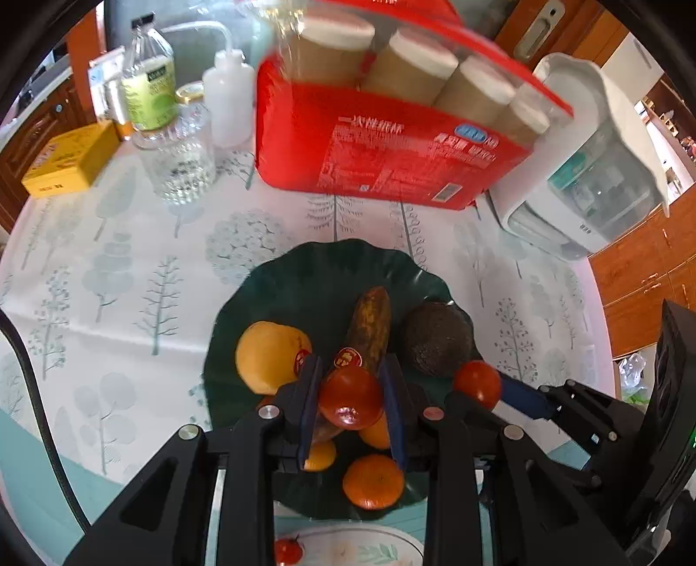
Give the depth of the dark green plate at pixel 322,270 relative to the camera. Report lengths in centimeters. 23.3
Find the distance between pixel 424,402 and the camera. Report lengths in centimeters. 8.3
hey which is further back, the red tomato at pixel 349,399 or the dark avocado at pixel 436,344 dark avocado
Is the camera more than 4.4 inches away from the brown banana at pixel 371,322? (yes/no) yes
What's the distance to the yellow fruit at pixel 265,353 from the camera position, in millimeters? 163
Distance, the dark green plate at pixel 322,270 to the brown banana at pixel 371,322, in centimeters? 6.6
